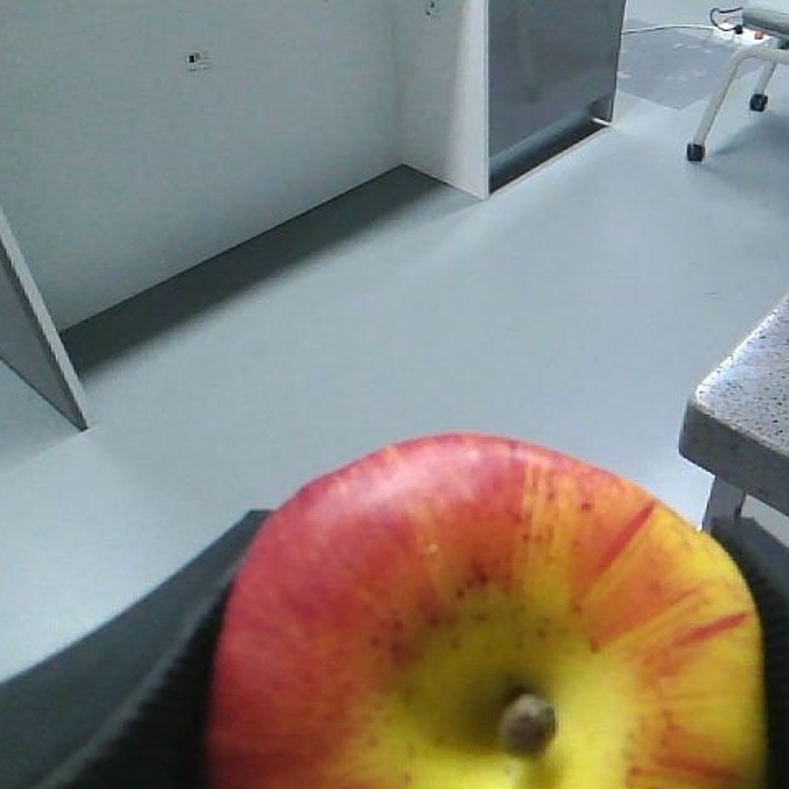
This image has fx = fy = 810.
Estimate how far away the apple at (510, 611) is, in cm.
8.9
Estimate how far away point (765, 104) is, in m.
2.728
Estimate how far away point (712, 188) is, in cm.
231.3
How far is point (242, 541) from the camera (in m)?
0.099
